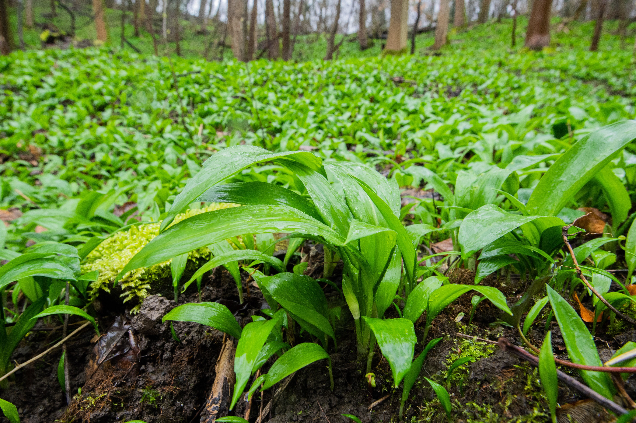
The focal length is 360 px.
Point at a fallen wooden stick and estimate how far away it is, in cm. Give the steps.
Position in the image: (563, 377)
Edges: (499, 340), (626, 413)
Span in the image = √((626 − 499)² + (413 − 340)²) = 146 px
Physical span ≈ 10.0 cm
Distance = focal length × physical span ÷ span in the image = 360 × 10.0 ÷ 146 = 24.7 cm
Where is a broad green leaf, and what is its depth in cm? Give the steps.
Position in the image: (226, 229)
Edges: (119, 272), (330, 229)
Span in the image = √((330 − 119)² + (272 − 229)²) = 215 px
Physical span ≈ 16.3 cm
Distance = focal length × physical span ÷ span in the image = 360 × 16.3 ÷ 215 = 27.3 cm
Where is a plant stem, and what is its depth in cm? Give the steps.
Position in the image: (371, 353)
Edges: (367, 372), (373, 334)
Span in the image = √((373 − 367)² + (372 − 334)²) = 38 px
Physical span ≈ 3.7 cm
Distance = focal length × physical span ÷ span in the image = 360 × 3.7 ÷ 38 = 35.1 cm
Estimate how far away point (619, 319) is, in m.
0.357
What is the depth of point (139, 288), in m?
0.484
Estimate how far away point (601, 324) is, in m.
0.362
